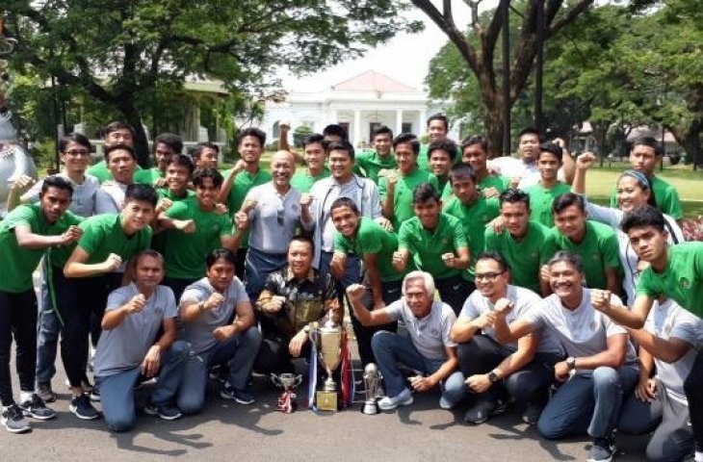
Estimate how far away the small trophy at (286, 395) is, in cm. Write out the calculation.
Opposite edges: (286, 373), (286, 413)
Actual span: about 27.6 cm
Span in pixels = 413 - 373 = 40 px
Focal length: about 760 px
Distance from the camera = focal length * actual span / span in pixels = 760 * 27.6 / 40 = 524.4 cm
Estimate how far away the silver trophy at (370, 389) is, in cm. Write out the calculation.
Opposite edges: (371, 363), (369, 415)
Actual span: about 35.6 cm
Span in pixels = sqrt((371 - 369)^2 + (415 - 363)^2) = 52 px
Distance from the camera = focal length * actual span / span in pixels = 760 * 35.6 / 52 = 520.3 cm
